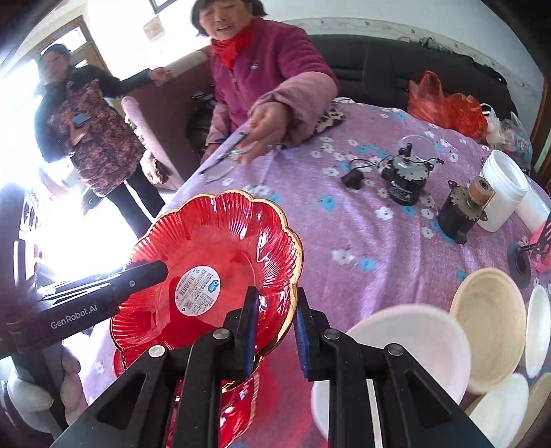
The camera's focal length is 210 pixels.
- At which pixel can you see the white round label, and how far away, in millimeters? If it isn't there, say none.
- x=197, y=288, 159 millimetres
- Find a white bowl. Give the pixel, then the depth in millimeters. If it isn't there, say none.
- x=432, y=355, 138 millimetres
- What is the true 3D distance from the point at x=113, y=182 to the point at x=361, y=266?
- The distance of the point at x=113, y=182 from the point at x=361, y=266 is about 1165 millimetres.
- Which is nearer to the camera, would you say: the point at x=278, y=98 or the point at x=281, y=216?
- Of the point at x=281, y=216 and the point at x=278, y=98, the one nearer the lens is the point at x=281, y=216.
